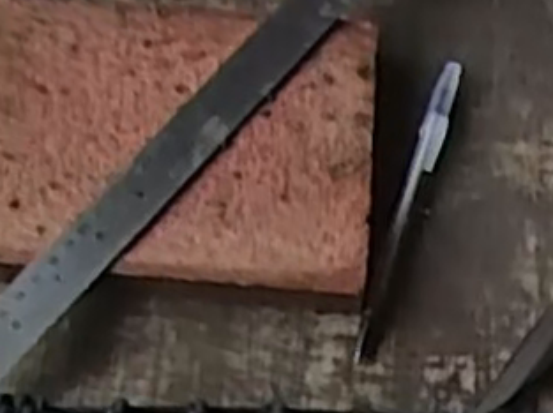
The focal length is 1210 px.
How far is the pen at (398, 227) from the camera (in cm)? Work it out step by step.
Edge pixels: (455, 61), (361, 362)
Real size across the view ≈ 13.7 cm
Size in pixels = √((455 − 361)² + (362 − 61)²) = 315 px
Distance from the camera = focal length × real size ÷ size in pixels = 1210 × 13.7 ÷ 315 = 52.6 cm
